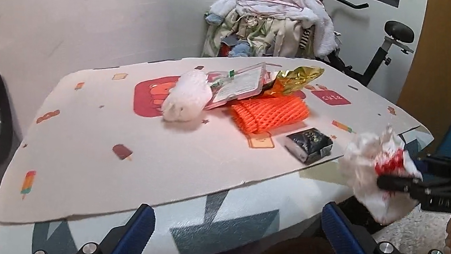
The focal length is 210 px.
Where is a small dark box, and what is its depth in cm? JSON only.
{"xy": [310, 141], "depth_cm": 29.3}
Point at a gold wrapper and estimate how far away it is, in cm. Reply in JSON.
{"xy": [297, 79], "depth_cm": 35.3}
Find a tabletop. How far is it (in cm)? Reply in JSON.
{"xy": [101, 163], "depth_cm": 23.9}
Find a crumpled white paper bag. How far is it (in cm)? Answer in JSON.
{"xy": [370, 166], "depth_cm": 19.9}
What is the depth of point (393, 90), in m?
1.160
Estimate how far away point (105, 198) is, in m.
0.201
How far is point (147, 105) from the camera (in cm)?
36.5
